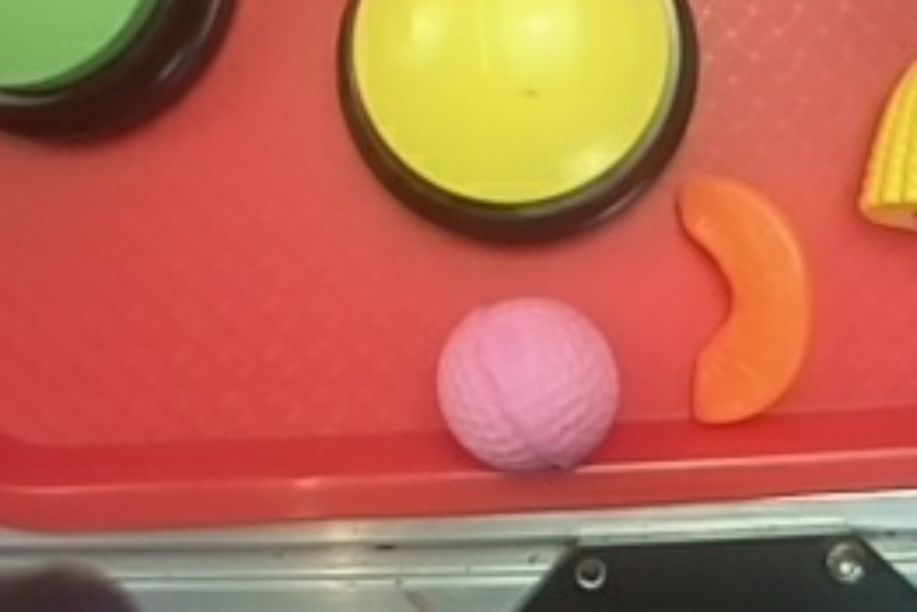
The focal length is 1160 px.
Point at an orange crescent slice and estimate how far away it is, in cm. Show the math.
Location: (750, 299)
Edges: (739, 184), (755, 417)
Size in the image = sqrt((755 - 739)^2 + (417 - 184)^2) = 234 px
Physical size: about 5.6 cm
Depth = focal length * physical size / size in the image = 1160 * 5.6 / 234 = 27.8 cm
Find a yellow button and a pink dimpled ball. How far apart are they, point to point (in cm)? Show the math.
Yellow button: at (512, 47), depth: about 26.1 cm
Pink dimpled ball: at (526, 386), depth: about 25.8 cm
Offset in the image plane: about 7.6 cm
Depth offset = 26.1 - 25.8 = 0.3 cm
Distance = sqrt(offset in the image plane^2 + depth offset^2) = sqrt(7.6^2 + 0.3^2) = 7.6 cm
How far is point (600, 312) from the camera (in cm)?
28.8
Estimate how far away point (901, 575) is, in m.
0.271
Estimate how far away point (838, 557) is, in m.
0.271
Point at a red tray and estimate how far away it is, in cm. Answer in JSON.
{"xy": [257, 386], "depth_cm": 28.8}
